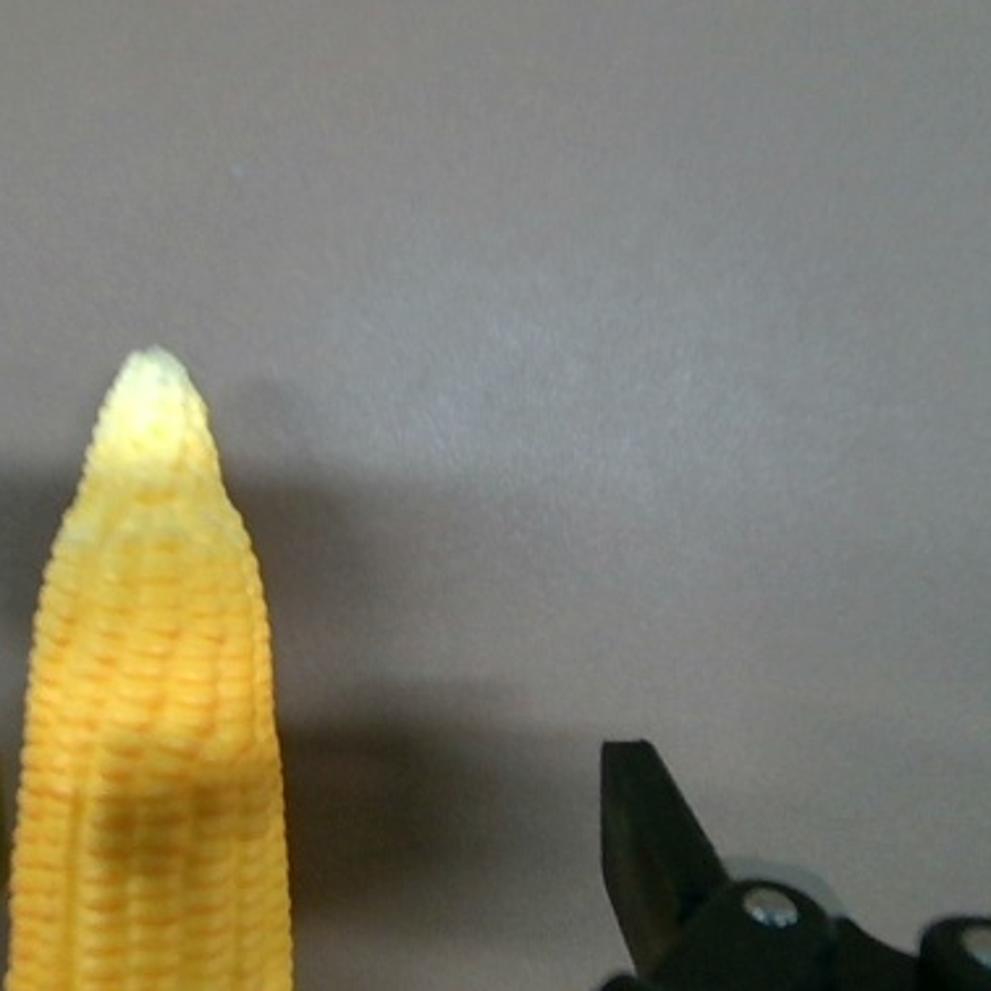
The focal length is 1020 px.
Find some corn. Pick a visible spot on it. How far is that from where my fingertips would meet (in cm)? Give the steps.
Where the fingertips would meet: at (306, 758), depth ≈ 16.4 cm
Corn: at (148, 858), depth ≈ 15.0 cm
Ahead = object depth − fingertip depth = 15.0 − 16.4 = -1.4 cm
Right of the fingertips ≈ -2.3 cm
Down from the fingertips ≈ 1.0 cm
Straight-line distance = √(ahead² + right² + down²) = √((-1.4)² + (-2.3)² + 1.0²) = 2.9 cm
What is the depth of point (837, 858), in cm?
20.1
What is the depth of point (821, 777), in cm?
20.2
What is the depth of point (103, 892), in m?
0.15
